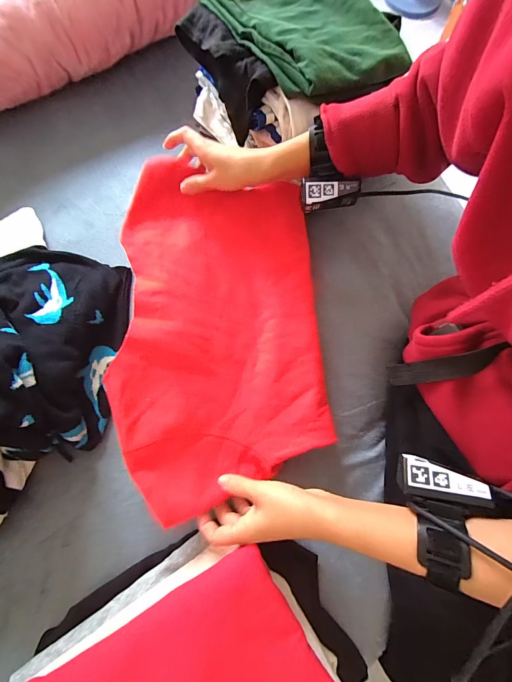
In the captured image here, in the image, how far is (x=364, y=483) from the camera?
1.263 feet

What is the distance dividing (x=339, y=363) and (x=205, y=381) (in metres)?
0.188

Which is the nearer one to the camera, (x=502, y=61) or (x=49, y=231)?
(x=502, y=61)

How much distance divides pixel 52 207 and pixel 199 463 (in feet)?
1.475

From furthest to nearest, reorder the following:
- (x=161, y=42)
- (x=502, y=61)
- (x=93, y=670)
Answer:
(x=161, y=42) → (x=93, y=670) → (x=502, y=61)

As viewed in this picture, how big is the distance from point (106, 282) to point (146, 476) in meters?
0.263

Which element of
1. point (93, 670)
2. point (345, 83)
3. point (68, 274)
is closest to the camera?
point (93, 670)

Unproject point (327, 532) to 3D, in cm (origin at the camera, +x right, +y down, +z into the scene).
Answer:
(6.2, 16.8, 26.3)

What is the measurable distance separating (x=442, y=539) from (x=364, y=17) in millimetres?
566

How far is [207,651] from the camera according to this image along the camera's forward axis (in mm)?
252

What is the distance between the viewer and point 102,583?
0.347 meters

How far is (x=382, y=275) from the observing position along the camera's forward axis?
45.3 cm

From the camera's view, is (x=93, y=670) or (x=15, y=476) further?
(x=15, y=476)

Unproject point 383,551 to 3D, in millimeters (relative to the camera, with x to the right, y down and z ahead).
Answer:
(104, 172, 245)

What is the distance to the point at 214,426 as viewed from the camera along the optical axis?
0.361 meters

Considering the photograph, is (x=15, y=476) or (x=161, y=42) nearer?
(x=15, y=476)

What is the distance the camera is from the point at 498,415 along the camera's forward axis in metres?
0.286

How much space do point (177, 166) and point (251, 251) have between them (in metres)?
0.157

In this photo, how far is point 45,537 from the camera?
36.2 centimetres

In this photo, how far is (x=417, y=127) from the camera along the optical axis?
11.82 inches

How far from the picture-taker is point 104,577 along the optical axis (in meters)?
0.349

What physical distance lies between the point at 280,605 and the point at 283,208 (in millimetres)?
458

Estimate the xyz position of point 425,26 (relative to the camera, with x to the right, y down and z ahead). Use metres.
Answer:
(0.713, -1.325, 1.262)
